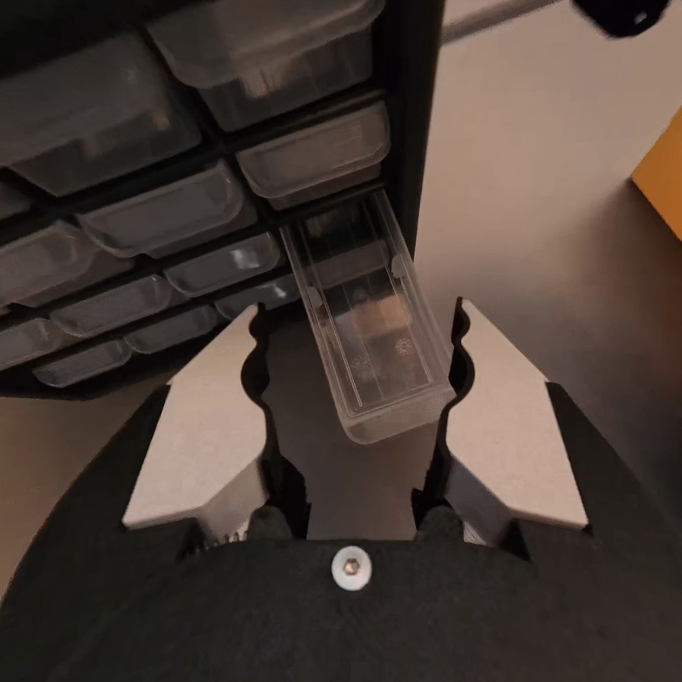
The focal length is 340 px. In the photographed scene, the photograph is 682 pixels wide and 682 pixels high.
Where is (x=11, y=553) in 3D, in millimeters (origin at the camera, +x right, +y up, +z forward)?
(-231, -150, 262)

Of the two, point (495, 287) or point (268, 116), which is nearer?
point (268, 116)

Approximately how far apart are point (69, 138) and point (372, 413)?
0.439 ft

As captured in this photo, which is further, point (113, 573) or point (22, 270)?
point (22, 270)

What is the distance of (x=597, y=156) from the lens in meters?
0.257

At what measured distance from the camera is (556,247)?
0.811 feet

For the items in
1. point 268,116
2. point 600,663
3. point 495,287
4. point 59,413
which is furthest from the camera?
point 59,413

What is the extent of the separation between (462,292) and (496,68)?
217mm

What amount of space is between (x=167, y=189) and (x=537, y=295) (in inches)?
9.47

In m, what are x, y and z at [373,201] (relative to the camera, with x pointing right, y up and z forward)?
(0.019, 0.075, 0.179)

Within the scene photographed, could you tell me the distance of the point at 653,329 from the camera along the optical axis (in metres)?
0.223

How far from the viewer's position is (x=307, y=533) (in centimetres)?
23.2

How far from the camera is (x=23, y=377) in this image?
217 mm

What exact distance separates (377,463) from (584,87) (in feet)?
1.167

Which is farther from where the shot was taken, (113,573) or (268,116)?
(268,116)

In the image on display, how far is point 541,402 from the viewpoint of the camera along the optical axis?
0.080m

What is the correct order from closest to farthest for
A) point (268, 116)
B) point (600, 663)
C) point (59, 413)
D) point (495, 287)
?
1. point (600, 663)
2. point (268, 116)
3. point (495, 287)
4. point (59, 413)

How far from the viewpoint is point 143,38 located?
0.079m

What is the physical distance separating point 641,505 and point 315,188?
14.7 cm

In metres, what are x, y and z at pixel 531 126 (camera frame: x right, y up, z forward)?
(0.163, 0.181, 0.272)

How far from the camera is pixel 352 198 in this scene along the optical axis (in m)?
0.159

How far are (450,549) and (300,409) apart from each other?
0.675 ft

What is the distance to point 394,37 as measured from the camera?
9.1 centimetres
